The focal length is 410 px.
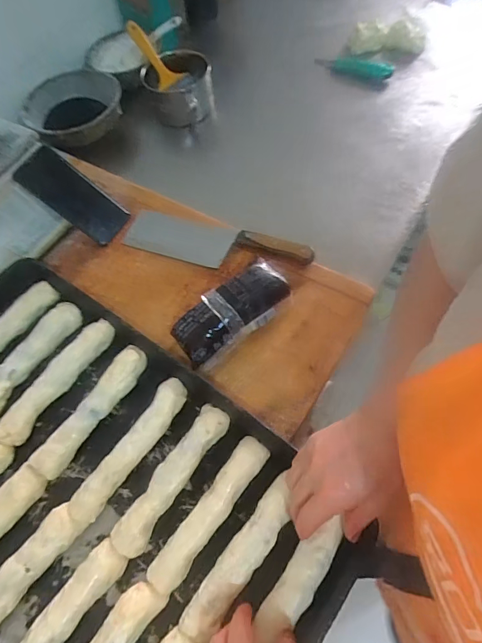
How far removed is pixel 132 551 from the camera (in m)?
0.431

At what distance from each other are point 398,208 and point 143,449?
1.752ft

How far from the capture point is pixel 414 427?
274mm

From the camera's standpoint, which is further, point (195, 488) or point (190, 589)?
point (195, 488)

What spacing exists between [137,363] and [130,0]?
75.6 cm

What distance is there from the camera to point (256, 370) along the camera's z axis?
0.542 meters

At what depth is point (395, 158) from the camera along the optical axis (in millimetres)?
700

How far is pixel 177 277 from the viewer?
621 mm

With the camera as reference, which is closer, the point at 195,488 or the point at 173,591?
the point at 173,591

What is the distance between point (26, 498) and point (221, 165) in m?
0.625

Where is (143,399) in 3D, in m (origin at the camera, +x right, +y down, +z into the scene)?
(-0.127, 0.102, 0.533)

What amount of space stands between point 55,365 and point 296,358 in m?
0.313

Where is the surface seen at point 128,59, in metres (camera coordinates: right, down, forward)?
(-0.226, -0.526, 0.823)

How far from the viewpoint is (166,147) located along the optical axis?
0.792 meters

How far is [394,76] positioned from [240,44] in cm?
38.2

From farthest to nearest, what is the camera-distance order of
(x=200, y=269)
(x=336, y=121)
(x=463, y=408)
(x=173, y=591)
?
(x=336, y=121) → (x=200, y=269) → (x=173, y=591) → (x=463, y=408)

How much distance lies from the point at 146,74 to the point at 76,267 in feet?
1.281

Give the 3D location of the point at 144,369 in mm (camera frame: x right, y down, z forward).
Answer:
(-126, 63, 535)

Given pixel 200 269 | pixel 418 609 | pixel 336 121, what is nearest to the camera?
pixel 418 609

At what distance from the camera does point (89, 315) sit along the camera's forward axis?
0.587 m

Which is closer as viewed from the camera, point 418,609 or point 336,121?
point 418,609

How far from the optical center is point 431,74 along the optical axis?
75.9cm

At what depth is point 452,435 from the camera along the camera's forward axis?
0.234 metres
